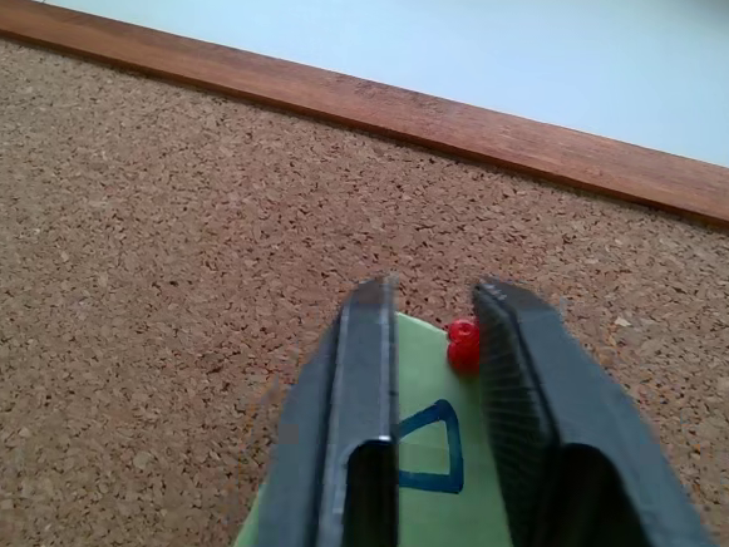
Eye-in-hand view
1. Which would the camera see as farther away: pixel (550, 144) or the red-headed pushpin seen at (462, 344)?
Pixel (550, 144) is the farther one.
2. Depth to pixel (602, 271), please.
It's roughly 4.6 in from the lens.
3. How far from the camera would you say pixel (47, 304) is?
Roughly 4.4 in from the viewpoint.
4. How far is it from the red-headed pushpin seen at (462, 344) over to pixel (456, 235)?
roughly 1.3 in
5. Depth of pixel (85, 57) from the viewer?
It's roughly 6.2 in from the lens.
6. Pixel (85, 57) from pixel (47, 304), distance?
About 3.6 in apart.
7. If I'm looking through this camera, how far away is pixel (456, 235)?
Around 4.8 in.
